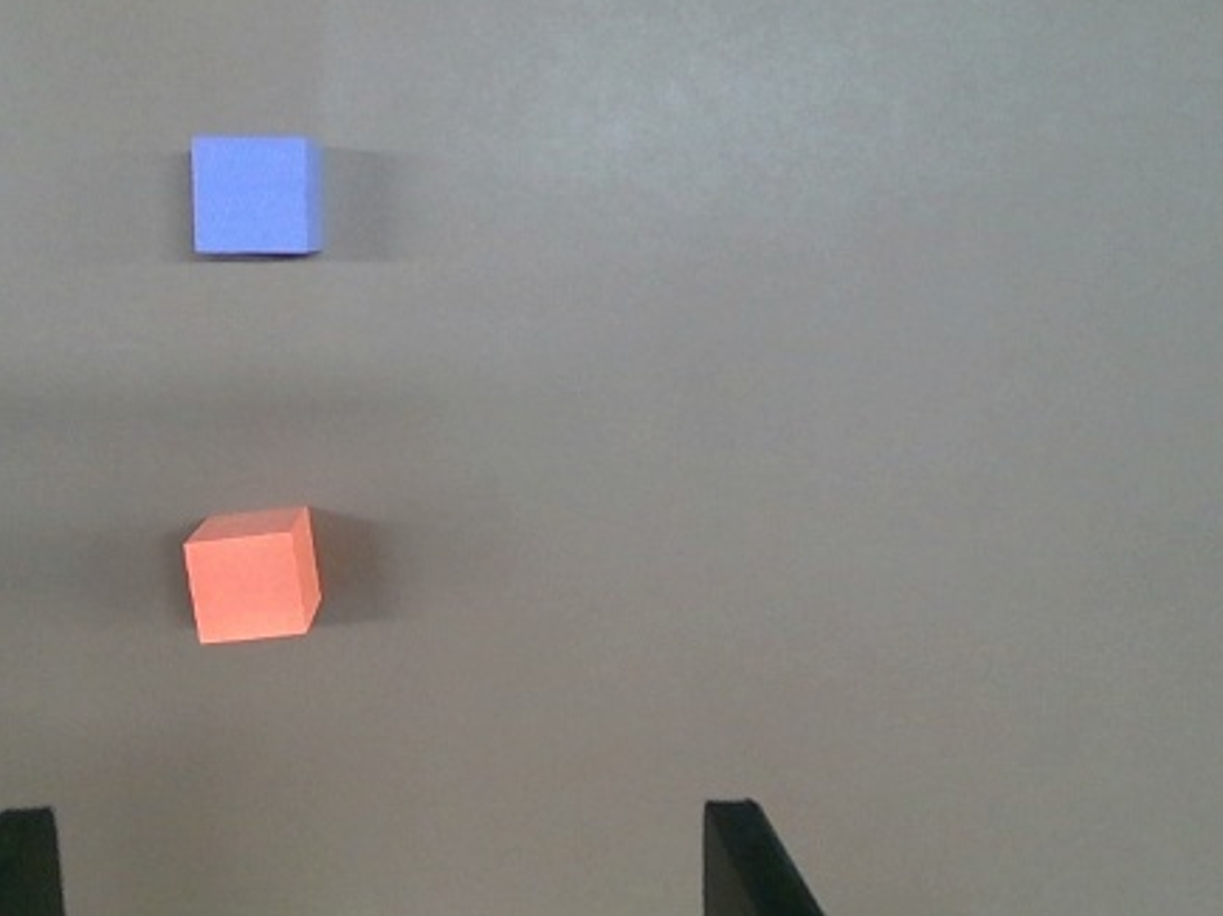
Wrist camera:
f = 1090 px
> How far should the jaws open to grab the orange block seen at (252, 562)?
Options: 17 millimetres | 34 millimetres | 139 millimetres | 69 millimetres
69 millimetres
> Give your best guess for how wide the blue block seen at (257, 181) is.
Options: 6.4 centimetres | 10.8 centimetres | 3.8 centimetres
6.4 centimetres
